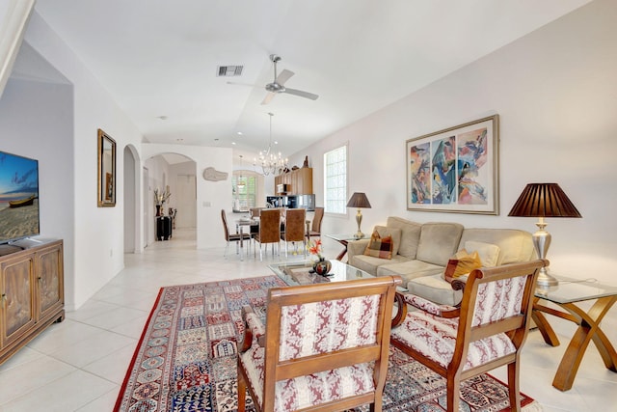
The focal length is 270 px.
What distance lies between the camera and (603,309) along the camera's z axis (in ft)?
5.96

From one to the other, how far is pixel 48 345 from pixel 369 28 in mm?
4096

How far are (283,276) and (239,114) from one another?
176 inches

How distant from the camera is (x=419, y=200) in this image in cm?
384

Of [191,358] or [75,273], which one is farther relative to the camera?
[75,273]

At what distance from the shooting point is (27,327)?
2111 mm

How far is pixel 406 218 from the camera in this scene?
412cm

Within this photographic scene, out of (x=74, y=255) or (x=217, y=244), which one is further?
(x=217, y=244)

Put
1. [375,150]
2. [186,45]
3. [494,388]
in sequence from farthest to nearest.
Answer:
[375,150] > [186,45] > [494,388]

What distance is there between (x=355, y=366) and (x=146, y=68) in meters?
4.01

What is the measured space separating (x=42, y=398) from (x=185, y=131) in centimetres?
594

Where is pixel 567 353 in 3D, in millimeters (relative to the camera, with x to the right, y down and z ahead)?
(1715, 977, 1788)

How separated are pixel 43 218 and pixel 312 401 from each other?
3394 mm

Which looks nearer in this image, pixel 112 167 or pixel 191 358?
pixel 191 358

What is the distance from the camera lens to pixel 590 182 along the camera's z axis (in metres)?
2.19

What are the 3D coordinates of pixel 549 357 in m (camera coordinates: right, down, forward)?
(1.86, 1.17, 2.09)

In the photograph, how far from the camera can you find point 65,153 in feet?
9.43

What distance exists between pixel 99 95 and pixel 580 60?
17.2ft

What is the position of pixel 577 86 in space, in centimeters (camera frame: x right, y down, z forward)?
(225, -100, 225)

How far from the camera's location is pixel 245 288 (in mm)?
3734

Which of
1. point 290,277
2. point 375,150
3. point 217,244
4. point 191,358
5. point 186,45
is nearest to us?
point 191,358

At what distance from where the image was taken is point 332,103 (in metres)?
4.80

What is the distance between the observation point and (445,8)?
93.4 inches
